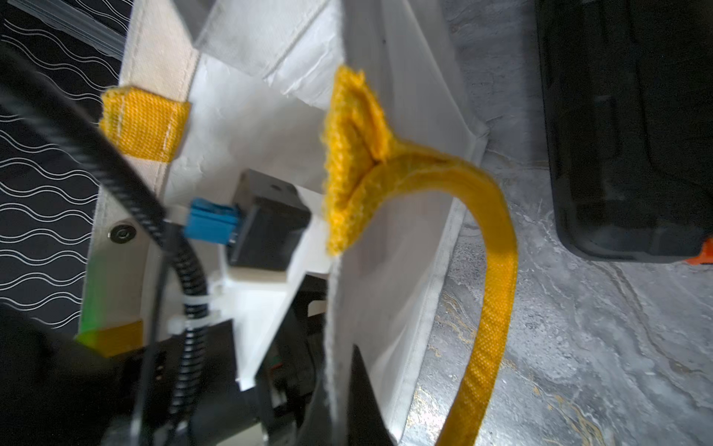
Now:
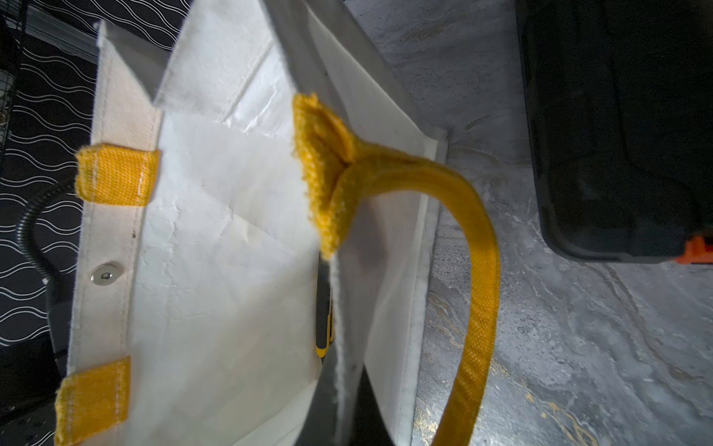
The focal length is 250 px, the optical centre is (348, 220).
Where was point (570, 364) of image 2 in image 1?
[576, 358]
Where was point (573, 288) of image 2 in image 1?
[581, 286]
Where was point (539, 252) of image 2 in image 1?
[548, 251]
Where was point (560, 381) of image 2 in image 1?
[566, 374]
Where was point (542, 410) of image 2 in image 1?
[548, 403]
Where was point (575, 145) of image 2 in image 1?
[599, 148]
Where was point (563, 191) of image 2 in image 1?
[586, 191]
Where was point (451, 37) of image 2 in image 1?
[465, 37]
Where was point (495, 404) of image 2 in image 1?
[502, 398]
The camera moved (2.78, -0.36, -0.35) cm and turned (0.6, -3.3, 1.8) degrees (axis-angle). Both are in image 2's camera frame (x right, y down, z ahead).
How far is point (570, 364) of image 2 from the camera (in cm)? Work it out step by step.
In image 1: (576, 358)
Lens distortion: small, but non-square pixels can throw off triangulation
Depth ≈ 19.8 cm
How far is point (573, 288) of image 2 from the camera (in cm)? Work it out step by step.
In image 1: (581, 286)
Lens distortion: small
Corrected for the turn = (581, 286) rotated by (-0.6, 3.3, -1.8) degrees = (612, 285)
Parallax in x = 612 - 573 = 39 px
Pixels from centre = 612 - 348 = 264 px
Depth = (focal length · move right - pixels from centre · move ahead) / parallax = (250 · 2.78 - 264 · (-0.35)) / 39 = (695 - (-92.4)) / 39 = 787.4 / 39 = 20.2 cm
